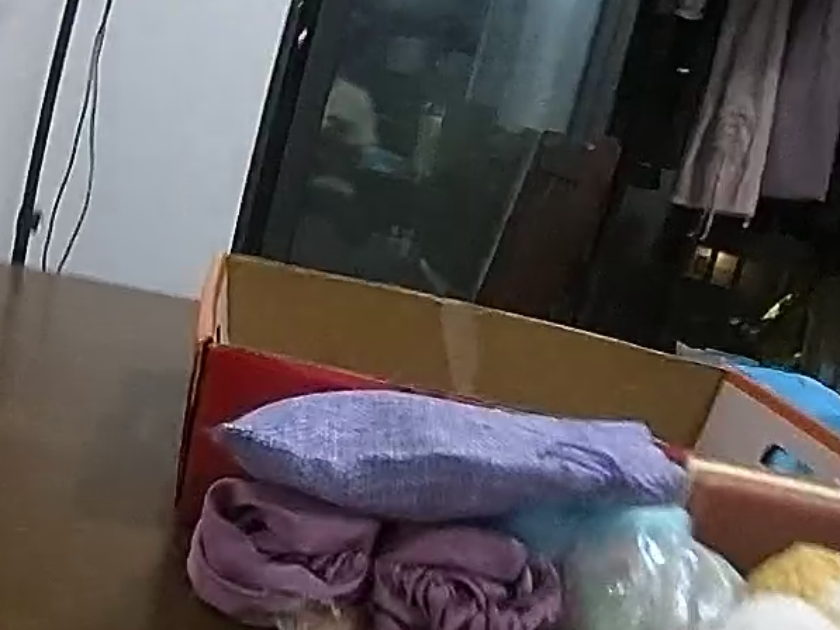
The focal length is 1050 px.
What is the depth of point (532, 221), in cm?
182.8
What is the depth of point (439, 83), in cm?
207.2
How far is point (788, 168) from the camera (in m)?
3.138
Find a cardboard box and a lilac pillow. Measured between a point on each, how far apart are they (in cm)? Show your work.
Cardboard box: pixel (241, 371), depth: about 37.5 cm
Lilac pillow: pixel (366, 453), depth: about 29.5 cm
Difference in the image plane: about 5.8 cm
Depth difference = 37.5 - 29.5 = 8.0 cm
Distance = sqrt(difference in the image plane^2 + depth difference^2) = sqrt(5.8^2 + 8.0^2) = 9.9 cm
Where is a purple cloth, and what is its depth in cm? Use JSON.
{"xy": [460, 599], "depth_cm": 31.4}
